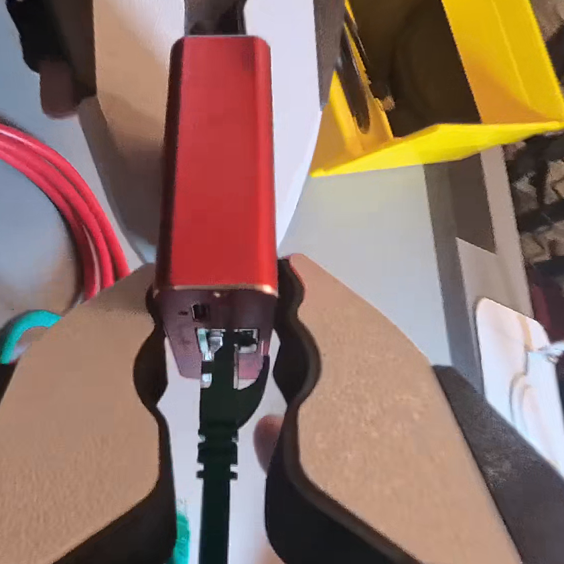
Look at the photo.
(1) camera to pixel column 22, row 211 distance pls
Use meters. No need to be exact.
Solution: approximately 0.24 m
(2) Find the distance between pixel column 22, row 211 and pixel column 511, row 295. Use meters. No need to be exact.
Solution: approximately 0.52 m
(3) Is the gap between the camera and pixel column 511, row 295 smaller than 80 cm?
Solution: yes
